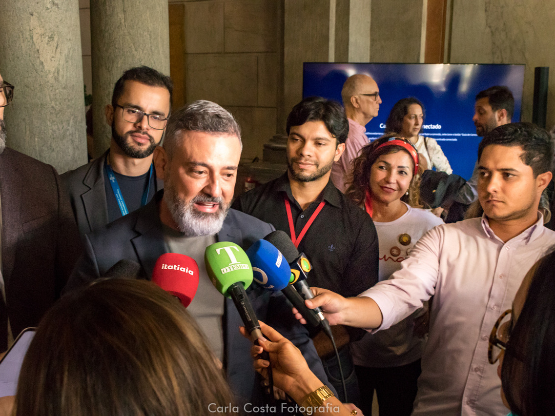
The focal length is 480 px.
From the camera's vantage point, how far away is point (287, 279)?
1279 millimetres

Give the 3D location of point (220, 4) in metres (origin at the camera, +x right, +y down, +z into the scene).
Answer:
(-0.69, -2.47, 5.88)

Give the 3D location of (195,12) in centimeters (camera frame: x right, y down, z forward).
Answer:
(-102, -244, 603)

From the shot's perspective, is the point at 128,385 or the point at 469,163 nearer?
the point at 128,385

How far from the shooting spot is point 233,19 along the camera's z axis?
5.81 meters

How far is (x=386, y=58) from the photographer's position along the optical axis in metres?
5.02

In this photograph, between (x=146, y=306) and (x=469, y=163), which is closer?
(x=146, y=306)

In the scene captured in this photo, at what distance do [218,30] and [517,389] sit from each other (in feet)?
18.9

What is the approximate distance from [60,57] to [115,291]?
2.58 m

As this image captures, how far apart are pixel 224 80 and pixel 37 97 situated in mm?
3408

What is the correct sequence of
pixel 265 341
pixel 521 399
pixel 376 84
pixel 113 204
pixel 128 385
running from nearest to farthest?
pixel 128 385, pixel 521 399, pixel 265 341, pixel 113 204, pixel 376 84

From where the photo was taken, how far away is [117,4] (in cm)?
335

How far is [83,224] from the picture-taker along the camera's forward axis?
2205mm

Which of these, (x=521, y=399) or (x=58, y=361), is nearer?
(x=58, y=361)

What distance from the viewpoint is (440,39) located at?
5023 mm

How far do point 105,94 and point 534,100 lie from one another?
12.4 ft

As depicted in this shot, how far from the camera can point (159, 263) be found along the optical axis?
1247 millimetres

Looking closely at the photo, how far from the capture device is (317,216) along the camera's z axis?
2124 millimetres

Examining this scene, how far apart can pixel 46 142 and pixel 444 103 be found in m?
3.36

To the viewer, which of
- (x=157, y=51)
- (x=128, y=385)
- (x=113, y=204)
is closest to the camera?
(x=128, y=385)

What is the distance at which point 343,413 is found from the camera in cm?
112

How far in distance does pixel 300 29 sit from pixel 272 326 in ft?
13.2

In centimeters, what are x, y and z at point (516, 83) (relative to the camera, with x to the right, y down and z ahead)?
(216, -112, 439)
